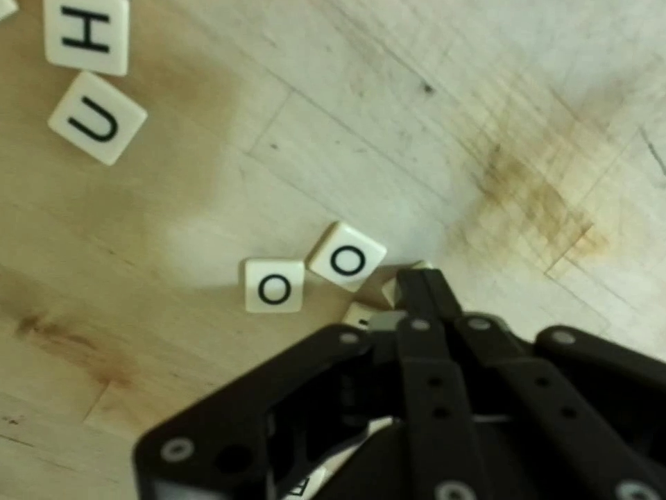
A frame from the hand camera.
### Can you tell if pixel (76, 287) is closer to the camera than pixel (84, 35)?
nope

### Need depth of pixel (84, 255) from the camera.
~15.4 cm

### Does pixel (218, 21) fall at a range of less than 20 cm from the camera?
yep

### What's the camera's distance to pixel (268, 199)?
~15.5 cm

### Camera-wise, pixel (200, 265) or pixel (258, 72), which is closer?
pixel (258, 72)

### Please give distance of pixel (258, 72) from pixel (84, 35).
~4.3 cm

